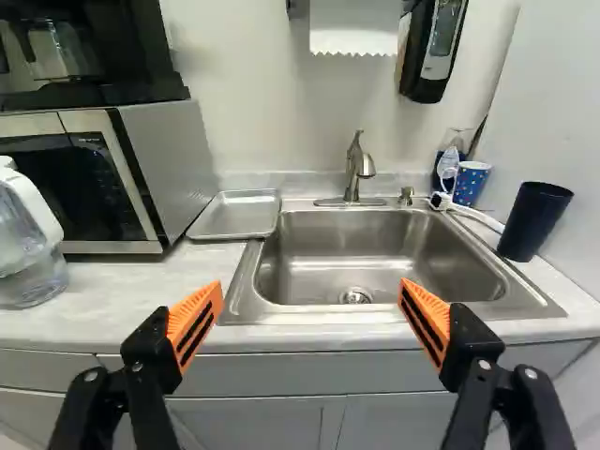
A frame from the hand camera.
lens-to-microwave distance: 41.1cm
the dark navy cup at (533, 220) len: 18.2cm
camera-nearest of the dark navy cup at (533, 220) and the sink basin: The dark navy cup
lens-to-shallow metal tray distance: 70.9cm
